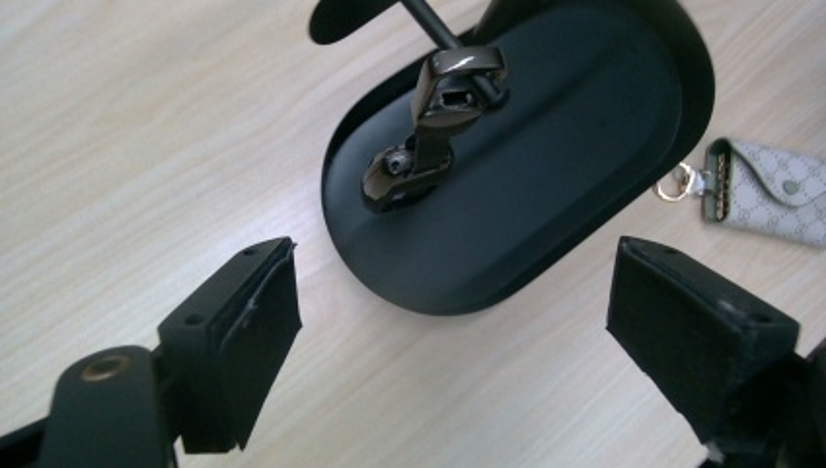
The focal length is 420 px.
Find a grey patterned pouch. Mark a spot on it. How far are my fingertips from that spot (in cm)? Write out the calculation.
Where the fingertips would meet: pixel (449, 262), depth ≈ 11.4 cm
Grey patterned pouch: pixel (760, 182), depth ≈ 29.8 cm
Ahead = object depth - fingertip depth = 29.8 - 11.4 = 18.4 cm
Right of the fingertips ≈ 23.7 cm
Down from the fingertips ≈ -4.4 cm
Distance = √(ahead² + right² + down²) = √(18.4² + 23.7² + (-4.4)²) = 30.3 cm
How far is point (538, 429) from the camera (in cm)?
27.9
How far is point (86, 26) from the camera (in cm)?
26.3
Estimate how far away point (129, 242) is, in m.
0.254
